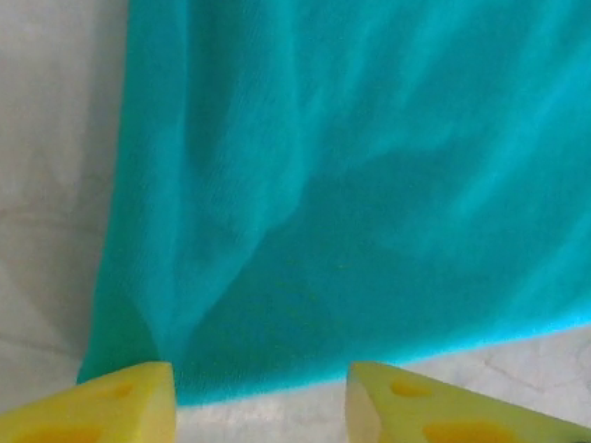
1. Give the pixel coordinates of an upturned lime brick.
Not in frame
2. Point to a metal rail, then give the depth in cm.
Can't see any metal rail
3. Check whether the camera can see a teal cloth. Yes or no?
Yes
